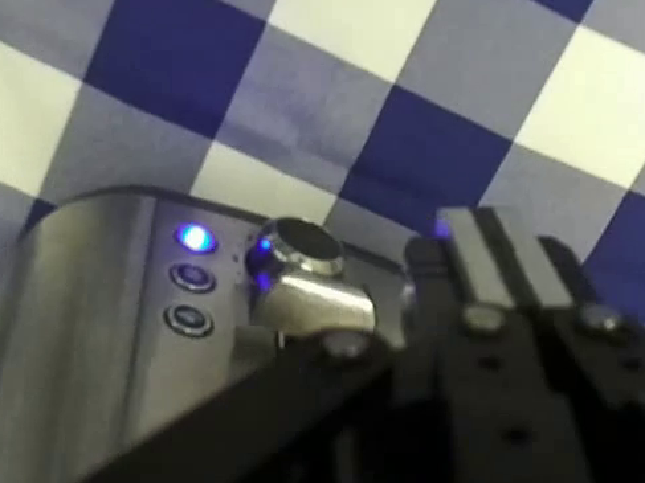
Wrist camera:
Is the round dial in excess of 4 in from the lens? Answer yes or no.
yes
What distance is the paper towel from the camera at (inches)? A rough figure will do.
There isn't a paper towel in this view.
How far from the camera would you say pixel <115, 330> is (inches)? A rough figure will do.
About 9 in from the camera.
Pixel <151, 160> — depth (inches)? A rough figure will do.
12 in or so.
